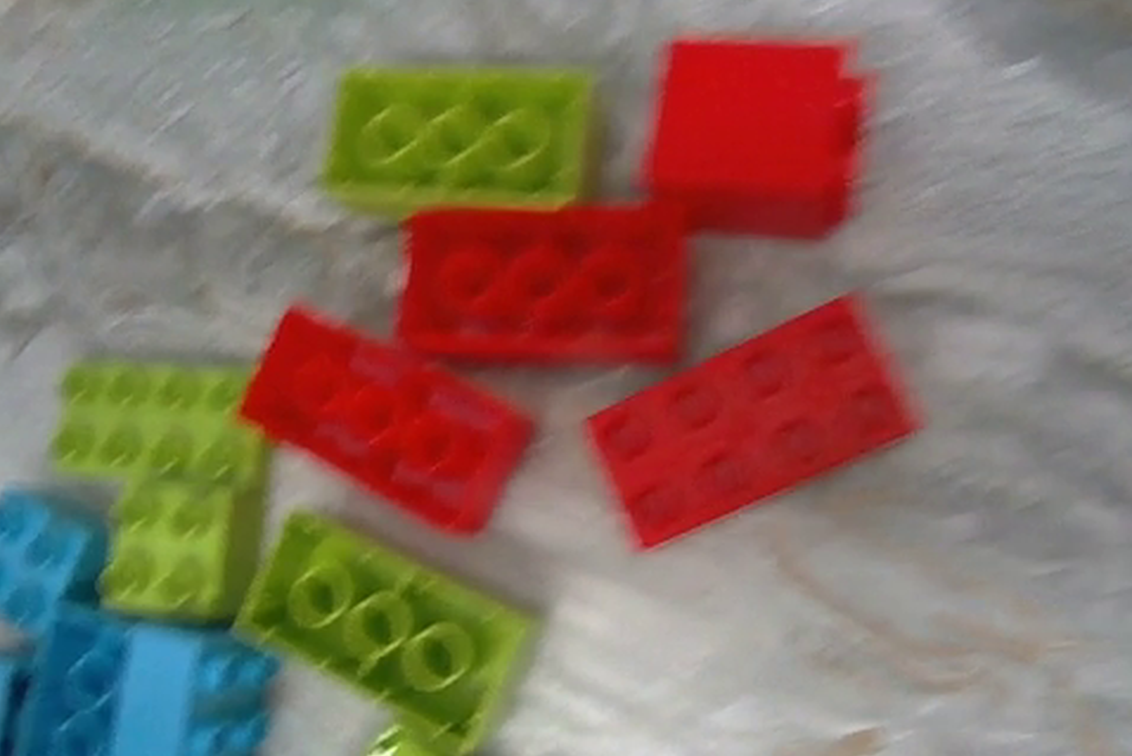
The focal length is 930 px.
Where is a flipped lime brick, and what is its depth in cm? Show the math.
Pixel: (432, 645)
Opposite edges: (355, 688), (417, 565)
Apparent span = sqrt((417 - 355)**2 + (688 - 565)**2) = 138 px
Physical span ~ 3.2 cm
Distance from the camera = focal length * physical span / apparent span = 930 * 3.2 / 138 = 21.6 cm
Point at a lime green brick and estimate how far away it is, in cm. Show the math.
Pixel: (425, 136)
Opposite edges: (459, 67), (459, 204)
Apparent span = 204 - 67 = 137 px
Physical span ~ 3.3 cm
Distance from the camera = focal length * physical span / apparent span = 930 * 3.3 / 137 = 22.4 cm
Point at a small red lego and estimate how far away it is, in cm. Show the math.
Pixel: (756, 129)
Opposite edges: (654, 130), (857, 143)
Apparent span = sqrt((857 - 654)**2 + (143 - 130)**2) = 203 px
Physical span ~ 4.2 cm
Distance from the camera = focal length * physical span / apparent span = 930 * 4.2 / 203 = 19.2 cm
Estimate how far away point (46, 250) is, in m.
0.273
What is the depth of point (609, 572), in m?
0.218
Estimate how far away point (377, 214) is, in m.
0.237
